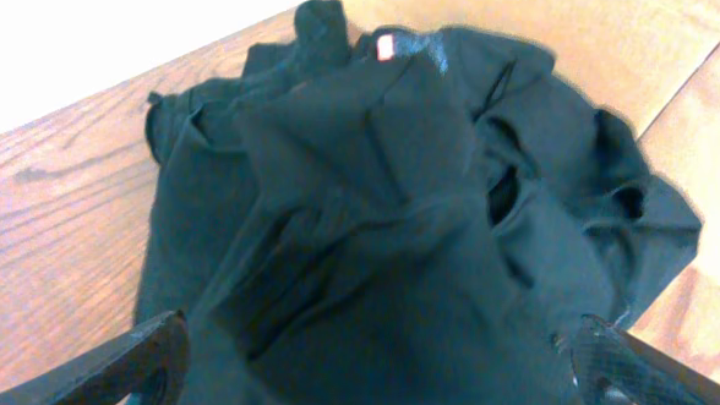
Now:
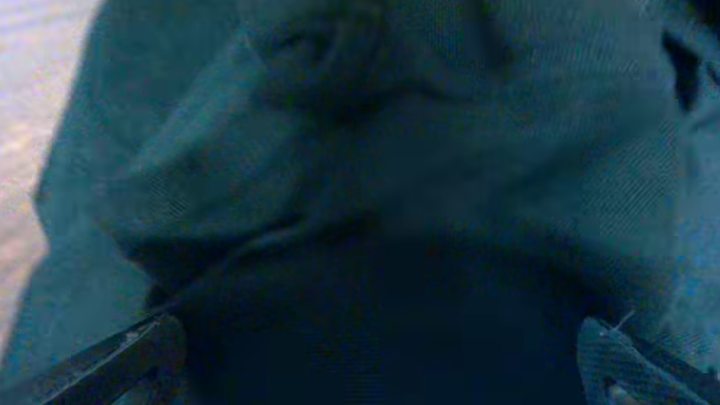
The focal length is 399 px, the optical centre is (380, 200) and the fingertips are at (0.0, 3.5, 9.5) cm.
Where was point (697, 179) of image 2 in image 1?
[532, 232]
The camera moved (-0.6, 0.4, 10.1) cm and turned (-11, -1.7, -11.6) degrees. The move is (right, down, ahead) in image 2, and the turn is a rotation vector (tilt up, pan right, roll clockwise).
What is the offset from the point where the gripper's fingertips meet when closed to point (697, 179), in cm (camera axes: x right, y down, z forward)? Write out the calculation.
Match in image 1: (532, 232)
Lens distortion: small
Without the rotation = (532, 232) rotated by (11, 1.7, 11.6) degrees = (543, 187)
Parallax in x = 543 - 697 = -154 px
Pixels from centre = 543 - 380 = 163 px
Depth = (focal length * move right - pixels from centre * move ahead) / parallax = (399 * (-0.6) - 163 * 10.1) / (-154) = (-239.4 - 1646.3) / (-154) = -1885.7 / (-154) = 12.2 cm
Right of the camera = (x - centre x) * depth / focal length = (697 - 380) * 12.2 / 399 = 9.7 cm
Down from the camera = (y - centre y) * depth / focal length = (179 - 200) * 12.2 / 399 = -0.6 cm
Offset = (right, down, depth) - fingertips = (9.7, -0.6, 12.2) - (0.0, 3.5, 9.5) = (9.7, -4.1, 2.7) cm
Between the fingers? no
